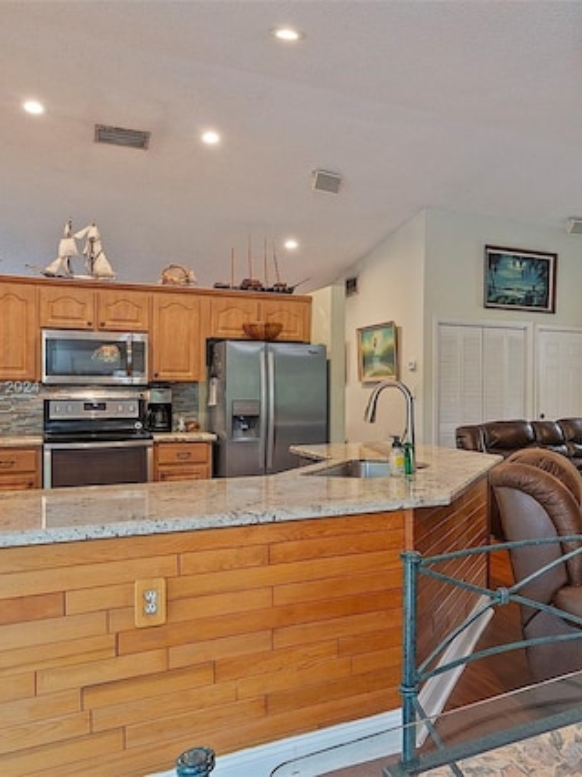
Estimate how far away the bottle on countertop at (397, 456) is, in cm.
286.9
